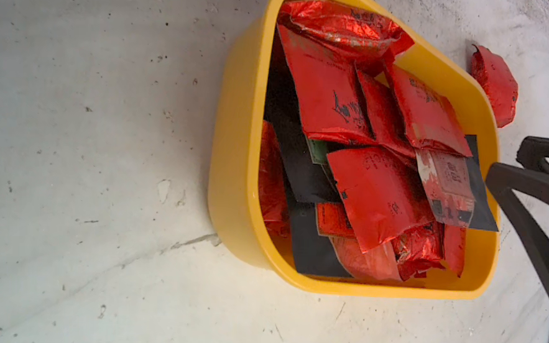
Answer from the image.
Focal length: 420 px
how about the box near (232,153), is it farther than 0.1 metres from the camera yes
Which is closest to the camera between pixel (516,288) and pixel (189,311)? pixel (189,311)
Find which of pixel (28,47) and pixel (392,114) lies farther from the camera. pixel (392,114)
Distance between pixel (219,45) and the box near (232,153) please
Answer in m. 0.088 metres
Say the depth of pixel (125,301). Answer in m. 0.220 metres
